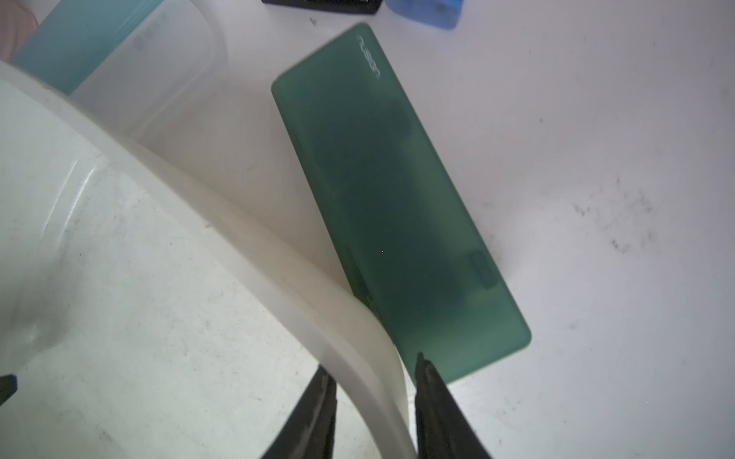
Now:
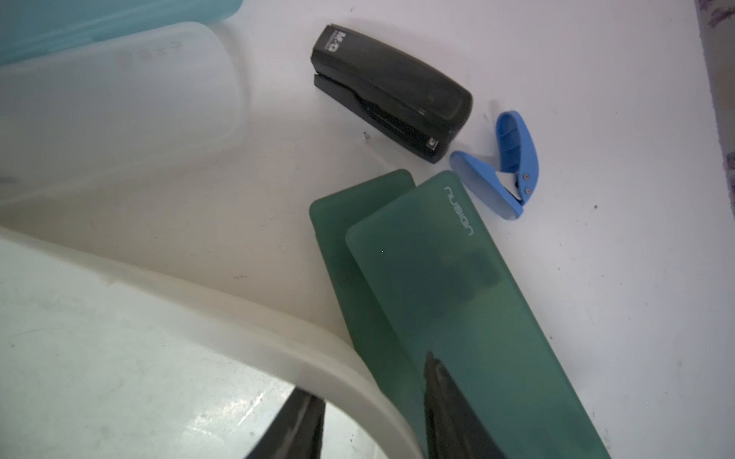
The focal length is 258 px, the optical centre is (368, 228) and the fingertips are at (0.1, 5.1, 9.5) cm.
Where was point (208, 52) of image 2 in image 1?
[184, 11]
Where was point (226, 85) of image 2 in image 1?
[202, 31]
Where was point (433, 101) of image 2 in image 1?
out of view
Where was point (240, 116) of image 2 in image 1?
[215, 51]
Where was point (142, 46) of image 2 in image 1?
[145, 28]
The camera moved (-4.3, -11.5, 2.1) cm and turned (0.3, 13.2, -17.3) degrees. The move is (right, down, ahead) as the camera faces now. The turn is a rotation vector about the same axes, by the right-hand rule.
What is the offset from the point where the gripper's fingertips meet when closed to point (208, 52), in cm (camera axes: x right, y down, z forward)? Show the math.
Match in image 1: (184, 11)
Lens distortion: small
With the camera's turn undone = (184, 11) rotated by (-0.3, -13.2, 17.3) degrees = (173, -90)
Shift in y = -90 - 52 = -142 px
Pixels from centre = -90 - 228 = -318 px
Depth = (focal length × move down - pixels from centre × move ahead) / shift = (258 × (-11.5) - (-318) × 2.1) / (-142) = (-2967 - (-667.8)) / (-142) = -2299.2 / (-142) = 16.2 cm
Right of the camera ≈ -10.1 cm
Down from the camera ≈ -10.3 cm
Offset = (right, down, depth) - fingertips = (-10.1, -10.3, 16.2) - (0.1, 5.1, 9.5) = (-10.2, -15.4, 6.7) cm
Between the fingers? no
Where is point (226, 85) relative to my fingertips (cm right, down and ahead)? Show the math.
Match in image 1: (202, 31)
Lens distortion: small
With the camera's turn undone = (202, 31) rotated by (-0.3, -13.2, 17.3) degrees = (188, -57)
Shift in y = -57 - 85 = -142 px
Pixels from centre = -57 - 228 = -285 px
Depth = (focal length × move down - pixels from centre × move ahead) / shift = (258 × (-11.5) - (-285) × 2.1) / (-142) = (-2967 - (-598.5)) / (-142) = -2368.5 / (-142) = 16.7 cm
Right of the camera ≈ -9.2 cm
Down from the camera ≈ -8.6 cm
Offset = (right, down, depth) - fingertips = (-9.2, -8.6, 16.7) - (0.1, 5.1, 9.5) = (-9.3, -13.7, 7.2) cm
Between the fingers? no
